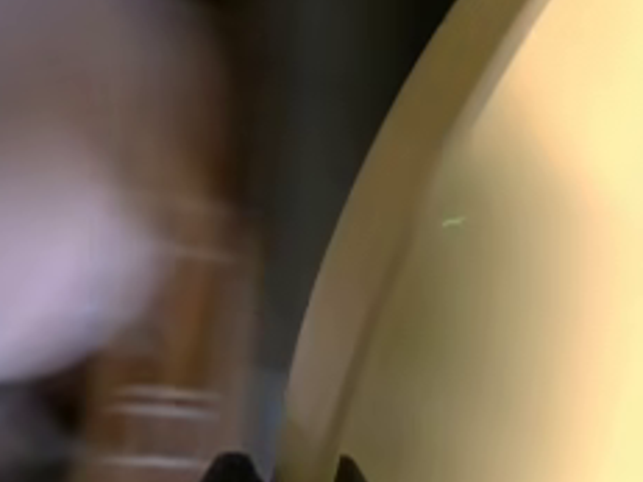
For this image, determine the depth of the surface at (246, 374). (in meters) Digits only. Answer: 0.306
the surface at (555, 461) further than 0.32 m from cam Answer: no
I need to know: is the surface at (171, 238) over 0.5 m from the camera? Answer: no
